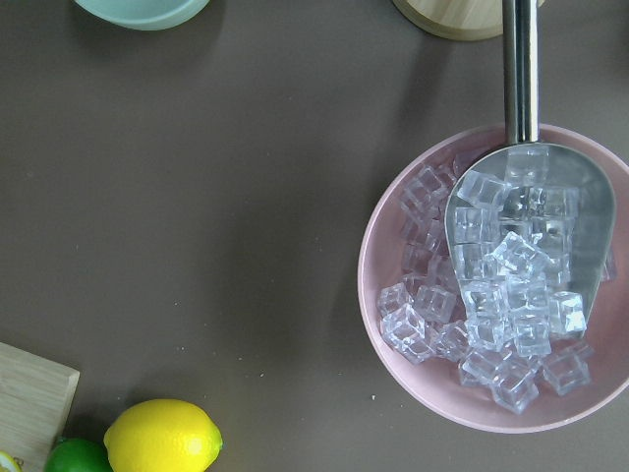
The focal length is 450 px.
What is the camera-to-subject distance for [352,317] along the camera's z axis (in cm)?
39.4

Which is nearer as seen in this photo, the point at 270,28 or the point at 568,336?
the point at 568,336

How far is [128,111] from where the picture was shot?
395 millimetres

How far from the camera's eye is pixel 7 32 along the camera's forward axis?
1.299 ft

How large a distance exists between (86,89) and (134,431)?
0.287 metres

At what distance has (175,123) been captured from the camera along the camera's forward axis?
0.394 meters

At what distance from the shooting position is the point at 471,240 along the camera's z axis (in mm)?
302

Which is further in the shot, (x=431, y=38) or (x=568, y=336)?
(x=431, y=38)

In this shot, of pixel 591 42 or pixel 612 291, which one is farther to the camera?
pixel 591 42

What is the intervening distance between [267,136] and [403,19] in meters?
0.151

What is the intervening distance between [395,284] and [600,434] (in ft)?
0.753

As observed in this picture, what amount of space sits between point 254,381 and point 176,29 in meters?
0.312

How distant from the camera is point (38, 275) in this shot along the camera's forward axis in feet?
1.325

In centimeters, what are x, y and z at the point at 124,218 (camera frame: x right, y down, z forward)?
(-16.8, -1.4, 39.9)

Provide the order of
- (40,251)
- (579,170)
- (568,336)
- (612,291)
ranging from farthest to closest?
(40,251), (612,291), (568,336), (579,170)

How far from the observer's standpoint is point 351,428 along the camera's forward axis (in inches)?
15.69

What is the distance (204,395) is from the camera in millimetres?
403

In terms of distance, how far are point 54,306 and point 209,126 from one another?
0.695ft

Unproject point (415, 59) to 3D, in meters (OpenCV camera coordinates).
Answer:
(0.084, -0.148, 0.384)

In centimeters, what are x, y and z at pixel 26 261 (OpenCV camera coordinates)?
(-25.8, 2.4, 40.4)

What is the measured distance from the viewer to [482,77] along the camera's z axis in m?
0.382

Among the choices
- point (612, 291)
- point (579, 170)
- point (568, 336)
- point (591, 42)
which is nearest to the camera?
point (579, 170)

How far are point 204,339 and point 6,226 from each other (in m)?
0.204
